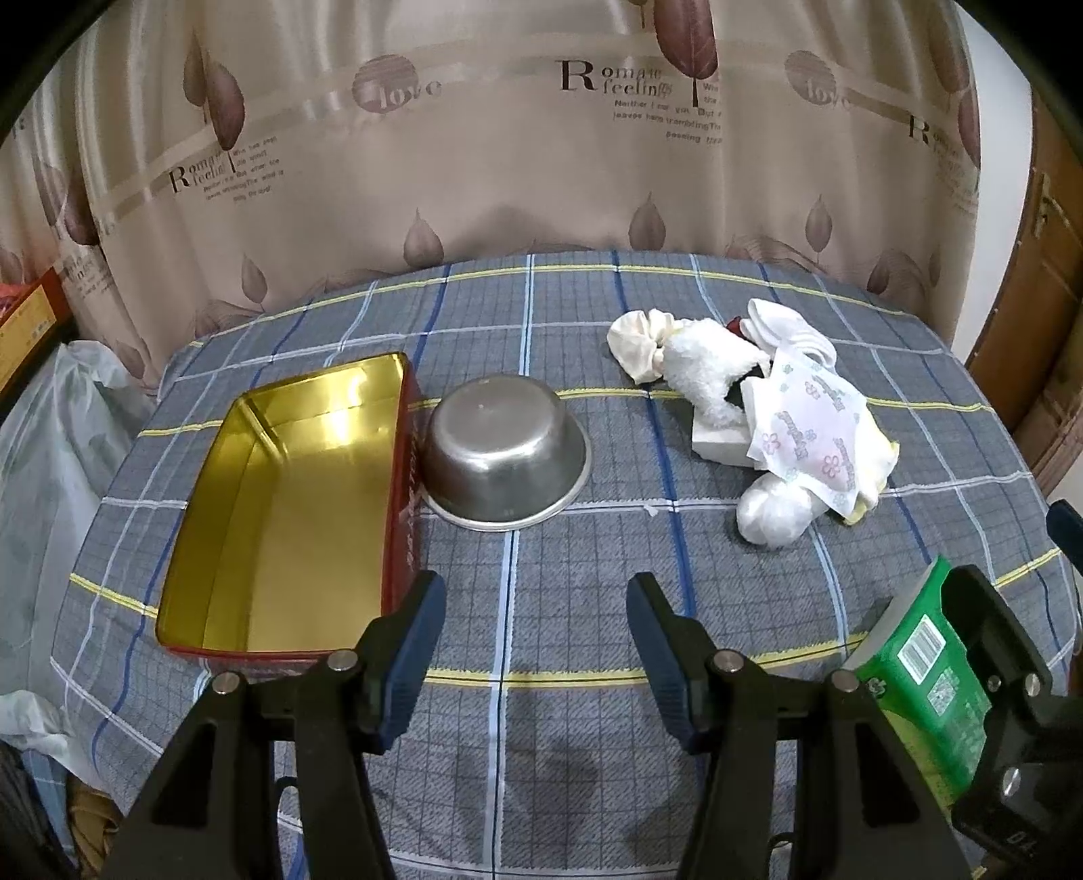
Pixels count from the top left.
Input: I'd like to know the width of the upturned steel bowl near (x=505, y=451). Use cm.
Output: approximately 11.9 centimeters
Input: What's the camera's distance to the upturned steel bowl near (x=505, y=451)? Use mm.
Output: approximately 251 millimeters
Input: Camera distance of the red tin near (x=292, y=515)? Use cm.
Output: approximately 27.8 centimeters
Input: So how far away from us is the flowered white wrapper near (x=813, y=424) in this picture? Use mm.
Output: approximately 220 millimeters
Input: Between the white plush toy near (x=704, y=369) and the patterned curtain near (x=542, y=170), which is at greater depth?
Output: the patterned curtain
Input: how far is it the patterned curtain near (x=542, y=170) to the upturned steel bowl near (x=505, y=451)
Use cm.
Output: approximately 37.0 centimeters
